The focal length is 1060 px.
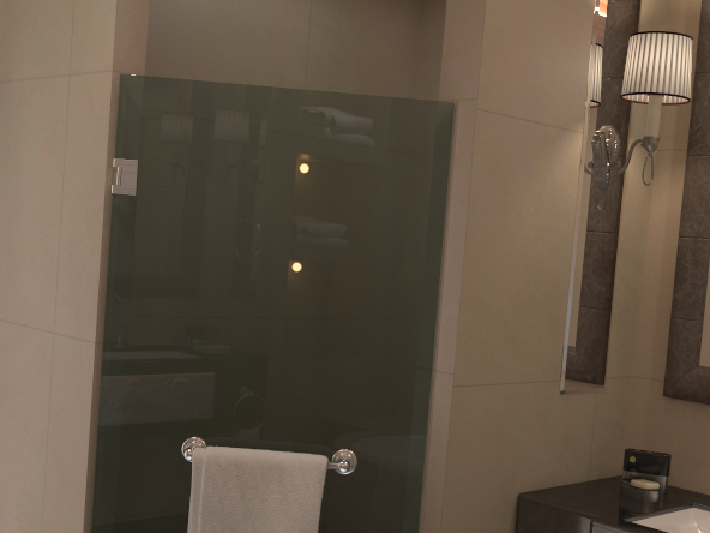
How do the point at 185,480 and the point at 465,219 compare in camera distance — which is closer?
the point at 465,219

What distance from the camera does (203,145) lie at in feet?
19.5

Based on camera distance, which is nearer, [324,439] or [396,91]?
[396,91]

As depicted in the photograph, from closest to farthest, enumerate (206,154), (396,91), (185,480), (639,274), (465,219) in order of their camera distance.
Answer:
(465,219) < (639,274) < (396,91) < (185,480) < (206,154)

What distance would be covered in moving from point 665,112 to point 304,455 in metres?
1.40

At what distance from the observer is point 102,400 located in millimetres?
5297

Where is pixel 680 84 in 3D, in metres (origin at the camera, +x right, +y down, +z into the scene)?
(0.80, -0.45, 2.60)

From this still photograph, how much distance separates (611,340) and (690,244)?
33 cm

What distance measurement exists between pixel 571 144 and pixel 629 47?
0.28 meters

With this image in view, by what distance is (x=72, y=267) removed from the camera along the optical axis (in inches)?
103

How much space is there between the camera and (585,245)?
2756mm

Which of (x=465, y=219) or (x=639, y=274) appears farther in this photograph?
(x=639, y=274)

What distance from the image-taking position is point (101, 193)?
2531mm

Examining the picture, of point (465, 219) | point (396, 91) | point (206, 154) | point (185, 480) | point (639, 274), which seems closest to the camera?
point (465, 219)

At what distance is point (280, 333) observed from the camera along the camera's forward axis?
5.73 m

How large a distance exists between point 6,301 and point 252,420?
2858 millimetres

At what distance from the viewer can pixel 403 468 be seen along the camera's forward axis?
549 cm

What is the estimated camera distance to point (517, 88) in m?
2.53

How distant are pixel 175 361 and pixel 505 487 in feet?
11.0

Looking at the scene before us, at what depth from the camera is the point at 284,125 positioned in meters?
5.98

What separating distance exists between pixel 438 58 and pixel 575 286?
1.52 metres

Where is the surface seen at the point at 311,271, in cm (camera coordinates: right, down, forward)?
(-24, 3, 580)

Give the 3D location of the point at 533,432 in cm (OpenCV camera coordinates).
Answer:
(45, 42, 267)
